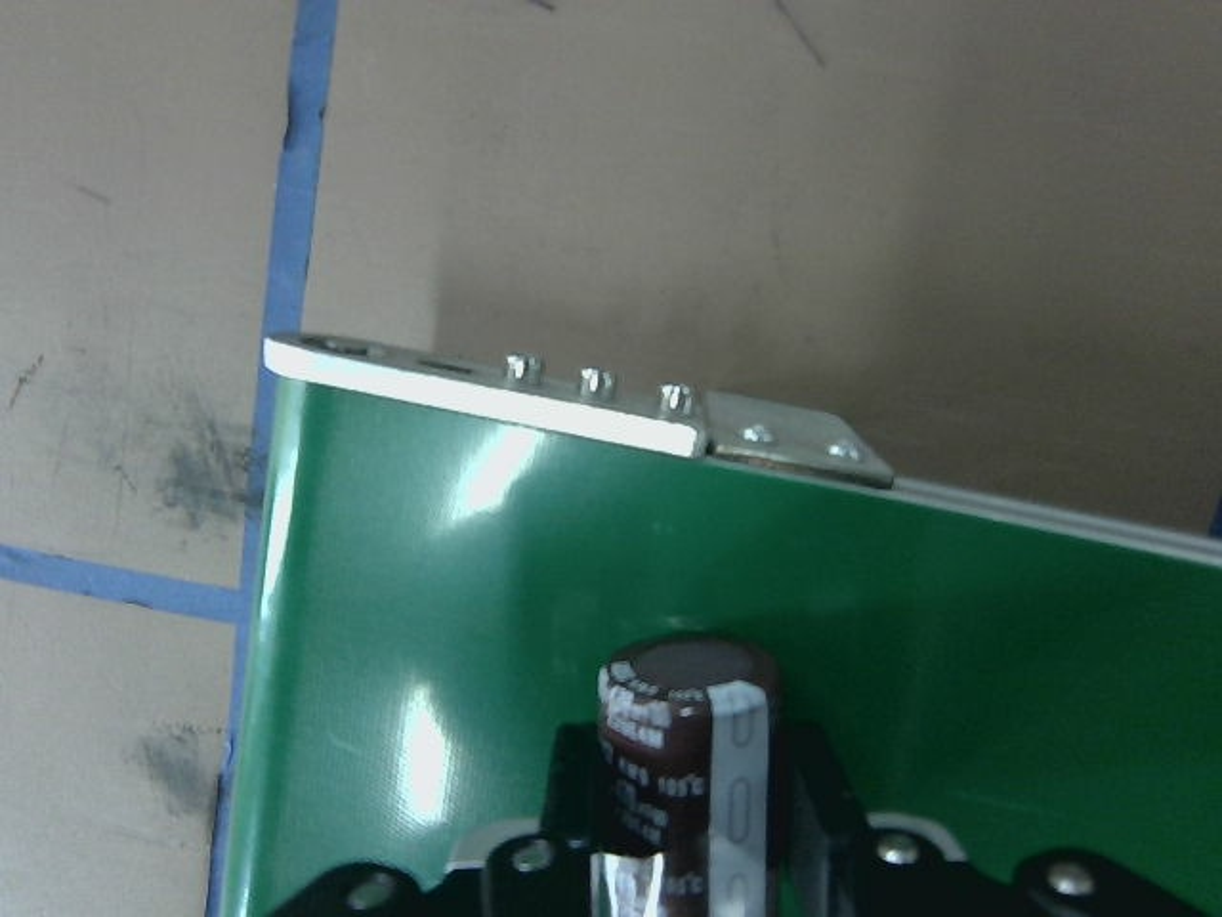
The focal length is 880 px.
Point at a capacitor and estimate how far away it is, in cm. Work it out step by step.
Position in the image: (690, 705)
Edge pixels: (608, 775), (768, 775)
Span in the image = 768 - 608 = 160 px
Physical span: about 2.6 cm
Depth = focal length * physical span / span in the image = 880 * 2.6 / 160 = 14.3 cm
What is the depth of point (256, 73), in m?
0.217
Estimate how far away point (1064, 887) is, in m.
0.103
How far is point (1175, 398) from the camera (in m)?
0.213
